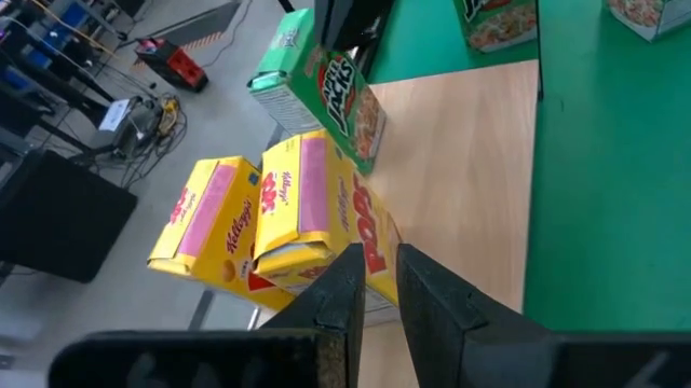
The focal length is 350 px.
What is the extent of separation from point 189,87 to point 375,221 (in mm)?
2919

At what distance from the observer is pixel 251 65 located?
8.142 feet

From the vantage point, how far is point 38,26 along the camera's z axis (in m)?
2.775

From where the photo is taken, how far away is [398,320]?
0.239 m

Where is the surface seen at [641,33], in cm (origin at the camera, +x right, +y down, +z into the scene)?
(26.0, -14.5, 30.6)

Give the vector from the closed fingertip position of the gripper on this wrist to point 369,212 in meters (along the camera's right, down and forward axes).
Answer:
(0.002, -0.010, 0.090)

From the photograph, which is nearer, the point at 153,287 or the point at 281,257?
the point at 281,257

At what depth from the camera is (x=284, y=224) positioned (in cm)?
15.4

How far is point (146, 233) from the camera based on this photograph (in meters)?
2.008

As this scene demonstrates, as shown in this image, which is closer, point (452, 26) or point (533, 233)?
point (533, 233)

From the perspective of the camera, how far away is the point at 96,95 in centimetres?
327.6

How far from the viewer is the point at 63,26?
300.7cm

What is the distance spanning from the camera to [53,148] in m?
2.905

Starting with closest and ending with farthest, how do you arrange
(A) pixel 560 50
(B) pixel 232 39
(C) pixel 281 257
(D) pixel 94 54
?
(C) pixel 281 257 < (A) pixel 560 50 < (B) pixel 232 39 < (D) pixel 94 54

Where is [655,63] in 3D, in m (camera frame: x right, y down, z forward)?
(0.258, -0.113, 0.290)

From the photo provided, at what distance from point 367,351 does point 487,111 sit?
0.692ft

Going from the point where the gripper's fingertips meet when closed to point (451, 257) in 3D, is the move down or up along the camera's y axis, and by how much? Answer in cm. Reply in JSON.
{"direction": "down", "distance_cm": 2.3}

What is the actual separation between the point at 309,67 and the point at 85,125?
378.4 centimetres

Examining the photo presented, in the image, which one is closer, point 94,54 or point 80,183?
point 80,183

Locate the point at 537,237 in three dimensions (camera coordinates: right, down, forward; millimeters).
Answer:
(144, 31, 265)

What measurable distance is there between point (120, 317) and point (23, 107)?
2.537 metres

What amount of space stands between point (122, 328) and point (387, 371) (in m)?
1.920

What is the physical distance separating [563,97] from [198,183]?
0.313 metres

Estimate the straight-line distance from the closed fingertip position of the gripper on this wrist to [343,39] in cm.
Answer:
8.7

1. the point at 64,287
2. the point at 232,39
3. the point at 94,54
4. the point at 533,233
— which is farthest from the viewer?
the point at 94,54

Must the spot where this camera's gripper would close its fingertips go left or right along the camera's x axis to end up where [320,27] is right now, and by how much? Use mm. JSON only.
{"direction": "left", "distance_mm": 21}

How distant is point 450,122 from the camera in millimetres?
302
